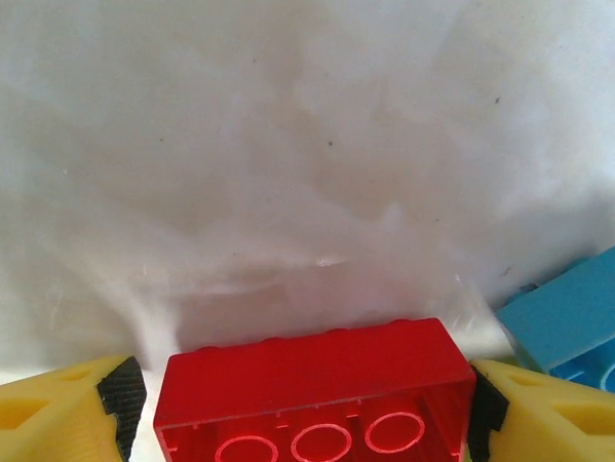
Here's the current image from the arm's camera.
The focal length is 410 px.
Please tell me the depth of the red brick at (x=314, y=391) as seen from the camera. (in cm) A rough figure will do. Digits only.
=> 8
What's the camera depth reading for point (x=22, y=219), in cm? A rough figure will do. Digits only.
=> 8
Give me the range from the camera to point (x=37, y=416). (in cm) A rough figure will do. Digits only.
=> 6
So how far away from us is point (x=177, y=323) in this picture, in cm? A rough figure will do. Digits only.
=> 9
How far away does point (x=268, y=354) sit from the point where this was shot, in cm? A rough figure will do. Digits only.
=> 9
